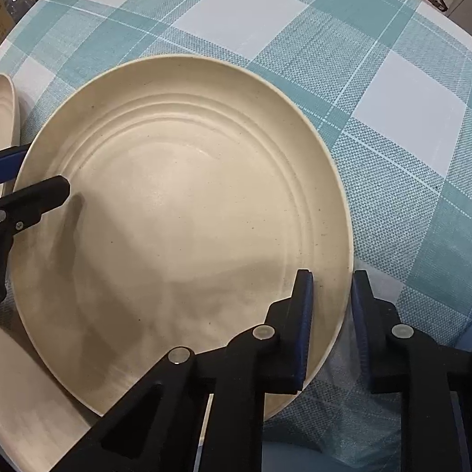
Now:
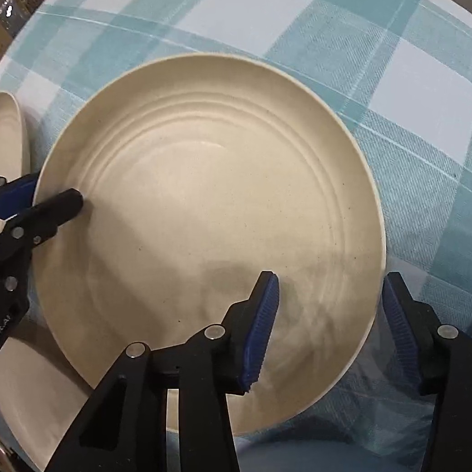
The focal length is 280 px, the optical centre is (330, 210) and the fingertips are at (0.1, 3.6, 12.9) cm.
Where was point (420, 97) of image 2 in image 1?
[405, 109]
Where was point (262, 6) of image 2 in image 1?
[256, 11]
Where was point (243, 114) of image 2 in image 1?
[224, 119]
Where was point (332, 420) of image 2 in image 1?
[302, 429]
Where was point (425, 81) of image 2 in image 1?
[412, 93]
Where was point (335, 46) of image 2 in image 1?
[324, 54]
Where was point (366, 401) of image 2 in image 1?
[336, 412]
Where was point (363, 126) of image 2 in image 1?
[346, 134]
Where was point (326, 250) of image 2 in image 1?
[297, 258]
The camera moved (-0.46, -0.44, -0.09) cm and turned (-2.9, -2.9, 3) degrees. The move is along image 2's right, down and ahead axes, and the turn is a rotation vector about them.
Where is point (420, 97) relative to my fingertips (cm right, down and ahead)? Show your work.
In image 1: (405, 109)
Lens distortion: too large to triangulate
Depth: about 17.2 cm
Right of the camera: about 6.1 cm
Down from the camera: about -7.7 cm
From the fingertips = (right, down, depth) - fingertips = (6.1, -7.7, 17.2) - (0.1, 3.6, 12.9) = (6.0, -11.3, 4.3) cm
Between the fingers? no
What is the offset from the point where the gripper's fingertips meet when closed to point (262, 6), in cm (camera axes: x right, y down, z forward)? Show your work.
In image 1: (256, 11)
Lens distortion: too large to triangulate
Depth: about 15.8 cm
Right of the camera: about -4.9 cm
Down from the camera: about -14.8 cm
From the fingertips = (right, down, depth) - fingertips = (-4.9, -14.8, 15.8) - (0.1, 3.6, 12.9) = (-5.0, -18.4, 2.9) cm
Between the fingers? no
